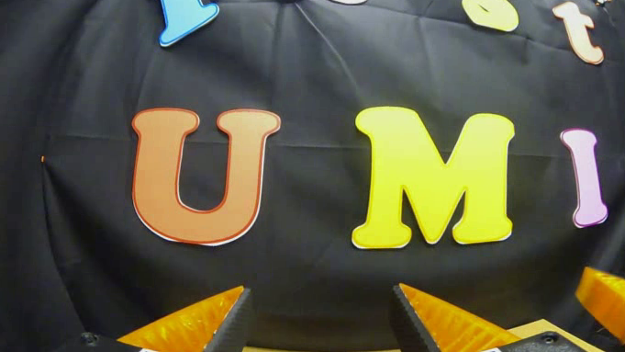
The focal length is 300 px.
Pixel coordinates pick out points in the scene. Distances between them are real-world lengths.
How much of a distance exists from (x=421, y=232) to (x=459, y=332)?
47.4 centimetres

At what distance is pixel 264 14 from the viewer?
1.921 ft

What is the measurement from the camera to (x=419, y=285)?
0.53 m

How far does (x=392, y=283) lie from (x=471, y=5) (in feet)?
2.74

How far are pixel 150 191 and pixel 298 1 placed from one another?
59.4 cm

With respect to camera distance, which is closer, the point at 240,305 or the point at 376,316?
the point at 240,305

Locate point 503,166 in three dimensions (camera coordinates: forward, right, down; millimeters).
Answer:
(534, 408, -20)

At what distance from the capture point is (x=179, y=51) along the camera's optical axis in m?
0.58

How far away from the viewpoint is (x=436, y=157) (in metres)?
0.54

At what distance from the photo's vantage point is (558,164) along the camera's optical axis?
0.52 m

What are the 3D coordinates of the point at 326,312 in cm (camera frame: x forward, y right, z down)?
(53.2, 2.4, 31.0)

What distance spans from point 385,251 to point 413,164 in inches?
7.76

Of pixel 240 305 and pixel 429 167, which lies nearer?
pixel 240 305

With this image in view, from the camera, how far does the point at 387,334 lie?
54.7cm

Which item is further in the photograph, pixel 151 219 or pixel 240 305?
pixel 151 219

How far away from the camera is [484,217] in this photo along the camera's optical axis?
0.52m

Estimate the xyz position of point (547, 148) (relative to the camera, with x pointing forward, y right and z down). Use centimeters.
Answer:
(53.3, 55.9, -7.2)

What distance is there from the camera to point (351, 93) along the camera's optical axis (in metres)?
0.56

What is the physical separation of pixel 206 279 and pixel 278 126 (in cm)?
38.0

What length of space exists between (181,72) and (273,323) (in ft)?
2.14

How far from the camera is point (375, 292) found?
52.9 cm
